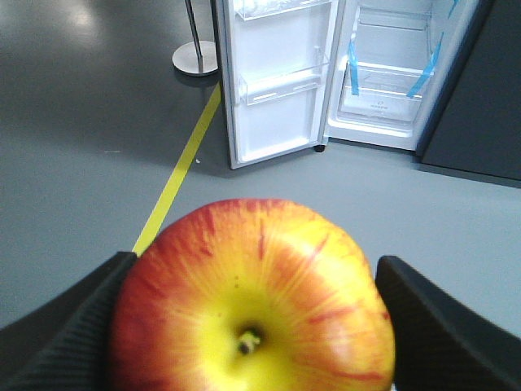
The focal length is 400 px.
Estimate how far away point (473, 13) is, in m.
1.141
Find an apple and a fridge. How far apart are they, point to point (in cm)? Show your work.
Apple: at (252, 296), depth ≈ 9.2 cm
Fridge: at (317, 71), depth ≈ 127.6 cm
Gap across the image ≈ 42.4 cm
Depth gap = 127.6 - 9.2 = 118.4 cm
Total distance = √(gap across the image² + depth gap²) = √(42.4² + 118.4²) = 125.8 cm
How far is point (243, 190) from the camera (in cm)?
151.5
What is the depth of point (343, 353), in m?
0.087
